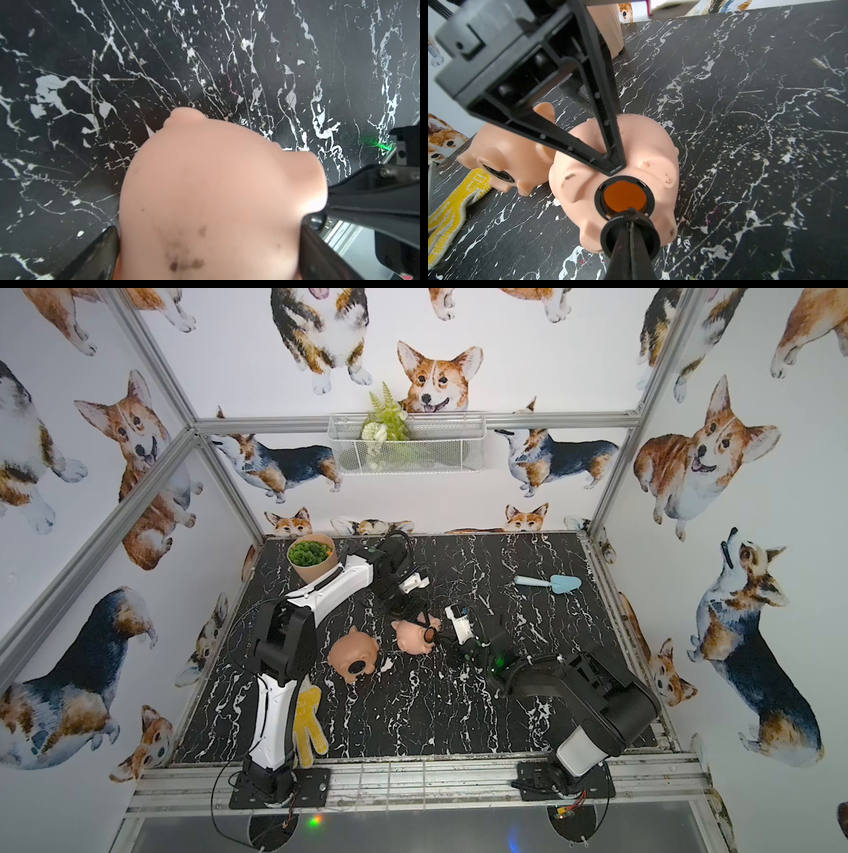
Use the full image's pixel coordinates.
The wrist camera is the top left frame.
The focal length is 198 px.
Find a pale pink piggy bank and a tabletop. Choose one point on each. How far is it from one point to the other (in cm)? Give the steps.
Pale pink piggy bank: at (207, 191), depth ≈ 7.7 cm
Tabletop: at (54, 74), depth ≈ 10.9 cm
Difference across the image ≈ 9.8 cm
Depth difference = 10.9 − 7.7 = 3.2 cm
Distance = √(difference across the image² + depth difference²) = √(9.8² + 3.2²) = 10.3 cm
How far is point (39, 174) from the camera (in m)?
0.12
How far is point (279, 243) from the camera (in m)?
0.08
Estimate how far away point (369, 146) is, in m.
0.31
